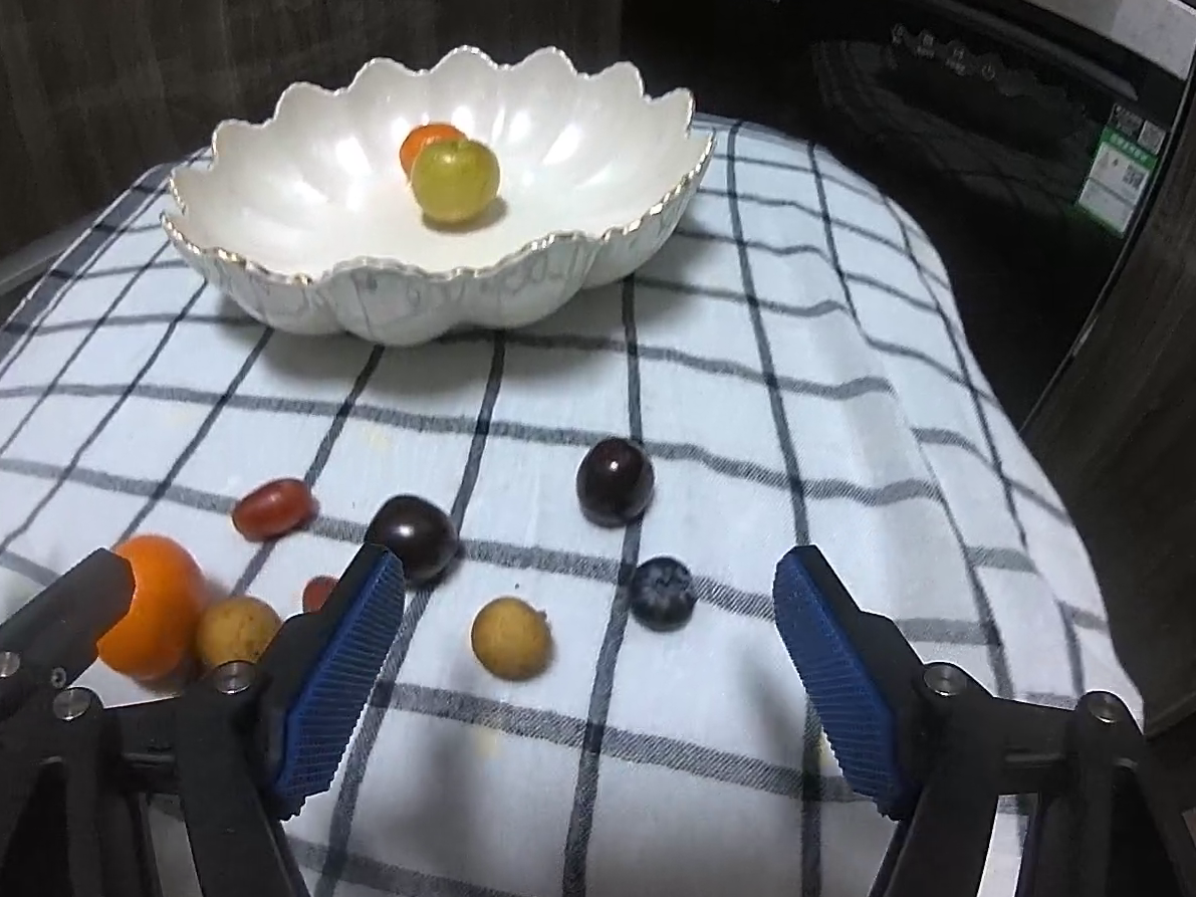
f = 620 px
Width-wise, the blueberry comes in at 1.9 cm.
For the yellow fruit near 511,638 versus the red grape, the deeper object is the red grape.
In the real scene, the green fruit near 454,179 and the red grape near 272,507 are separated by 18.9 cm, point to point.
